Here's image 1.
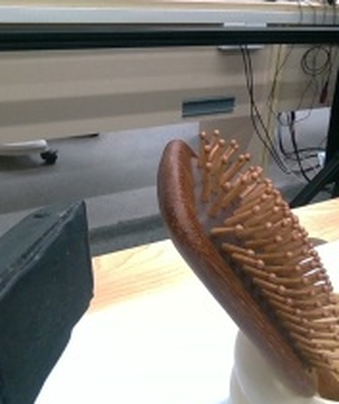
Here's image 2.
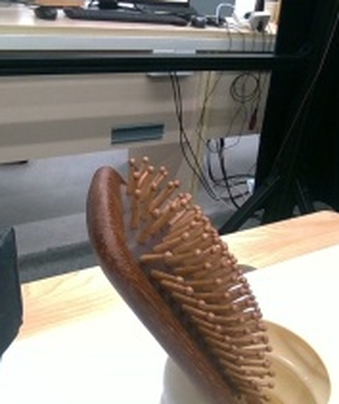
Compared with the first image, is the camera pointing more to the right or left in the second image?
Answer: right
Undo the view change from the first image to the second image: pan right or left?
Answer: left
